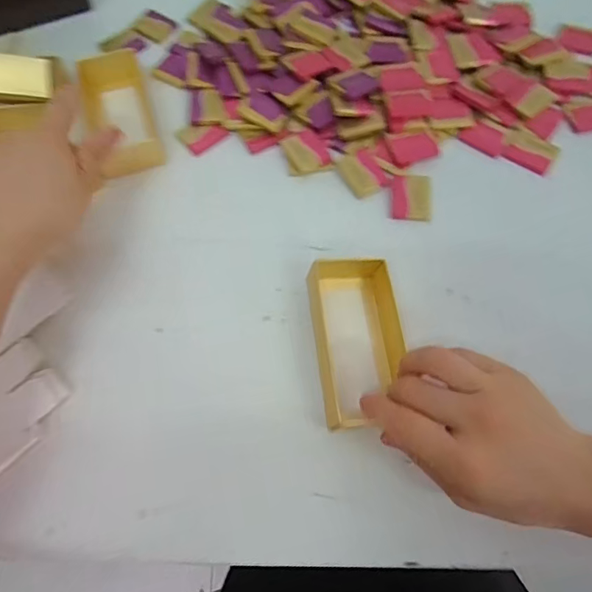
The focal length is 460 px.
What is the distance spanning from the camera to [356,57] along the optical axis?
17.04 inches

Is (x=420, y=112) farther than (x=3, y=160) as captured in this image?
Yes

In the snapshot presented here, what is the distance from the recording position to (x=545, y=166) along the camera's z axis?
399 mm

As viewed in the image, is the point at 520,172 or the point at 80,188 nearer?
the point at 80,188

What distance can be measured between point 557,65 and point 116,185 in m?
0.416

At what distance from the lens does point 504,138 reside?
0.406 metres

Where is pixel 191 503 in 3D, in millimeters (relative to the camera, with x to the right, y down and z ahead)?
(-70, 138, 308)

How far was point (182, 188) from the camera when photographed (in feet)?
1.308

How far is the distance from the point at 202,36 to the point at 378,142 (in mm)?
220

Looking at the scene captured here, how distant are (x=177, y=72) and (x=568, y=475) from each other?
455mm

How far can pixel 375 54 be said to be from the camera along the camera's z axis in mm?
437

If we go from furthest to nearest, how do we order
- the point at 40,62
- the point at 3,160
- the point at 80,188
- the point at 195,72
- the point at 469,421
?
1. the point at 195,72
2. the point at 40,62
3. the point at 80,188
4. the point at 3,160
5. the point at 469,421

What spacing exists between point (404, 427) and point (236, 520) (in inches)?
5.16

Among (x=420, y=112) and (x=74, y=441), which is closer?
(x=74, y=441)

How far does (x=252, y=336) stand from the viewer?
347 millimetres

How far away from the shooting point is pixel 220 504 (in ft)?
1.011

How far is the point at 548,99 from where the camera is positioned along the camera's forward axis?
0.420 m

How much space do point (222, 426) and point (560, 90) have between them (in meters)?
0.422

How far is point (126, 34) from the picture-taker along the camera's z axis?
0.466 meters

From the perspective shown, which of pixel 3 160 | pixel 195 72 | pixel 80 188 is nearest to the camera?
pixel 3 160

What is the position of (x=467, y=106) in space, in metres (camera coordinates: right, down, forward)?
(0.154, -0.170, 0.415)

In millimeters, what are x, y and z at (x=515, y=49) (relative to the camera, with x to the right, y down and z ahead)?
(205, -229, 431)

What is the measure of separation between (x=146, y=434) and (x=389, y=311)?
19.1cm
